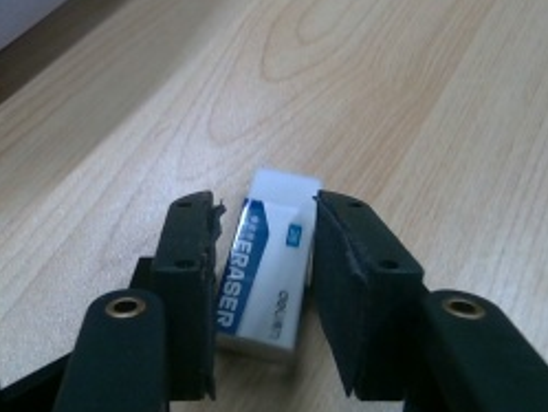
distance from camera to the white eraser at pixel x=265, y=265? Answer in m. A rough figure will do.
about 0.09 metres
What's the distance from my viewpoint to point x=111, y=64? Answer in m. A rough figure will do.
about 0.15 metres
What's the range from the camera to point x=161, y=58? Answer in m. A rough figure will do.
about 0.15 metres
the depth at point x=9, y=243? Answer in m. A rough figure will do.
about 0.11 metres
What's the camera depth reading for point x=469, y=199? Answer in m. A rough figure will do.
about 0.13 metres
